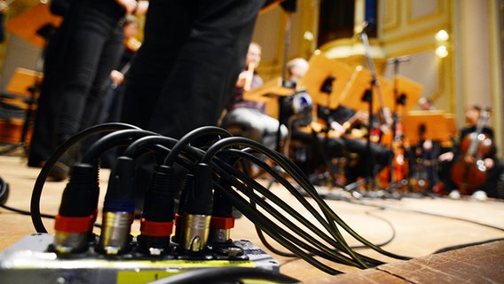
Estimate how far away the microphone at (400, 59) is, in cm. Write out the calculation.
Edge pixels: (386, 61), (410, 57)
Real size across the line of sight ≈ 18.2 cm
Apparent size = √((410 - 386)² + (61 - 57)²) = 24 px
Focal length ≈ 300 px
Depth = focal length · real size / apparent size = 300 · 18.2 / 24 = 227.5 cm
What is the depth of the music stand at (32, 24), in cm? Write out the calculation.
Edge pixels: (48, 4), (22, 38)
Real size across the line of sight ≈ 22.0 cm
Apparent size = √((48 - 22)² + (38 - 4)²) = 43 px
Depth = focal length · real size / apparent size = 300 · 22.0 / 43 = 153.5 cm
